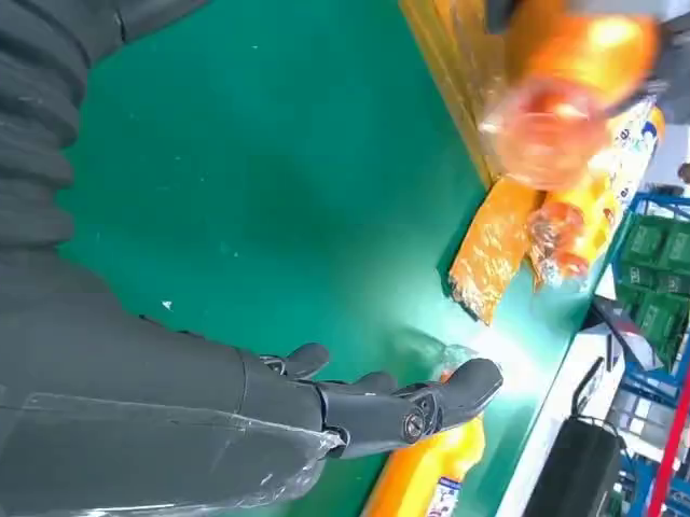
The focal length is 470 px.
Depth reading at the surface at (372, 92), in cm? Roughly is fine. Spell it out.

thirty-three centimetres

Find the depth of the surface at (164, 316). In cm, please. Roughly is fine. Spell it out.

twenty-six centimetres

camera to the surface at (214, 235) distance pls
In cm, please. Roughly is fine. Spell it out.

twenty-seven centimetres

does the camera sit more than 20 centimetres from the surface at (422, 465)
Write 1 for yes and 0 for no.

1

How far away does the surface at (230, 165) sit from the point where this was shot, in cm? Roughly is fine. Spell it out.

twenty-seven centimetres

please estimate depth for the surface at (514, 312)
In cm, please. Roughly is fine. Spell it out.

fifty-nine centimetres

How far is the surface at (370, 465) from me, looking through this camera, in cm? Roughly is fine. Spell it out.

forty-three centimetres

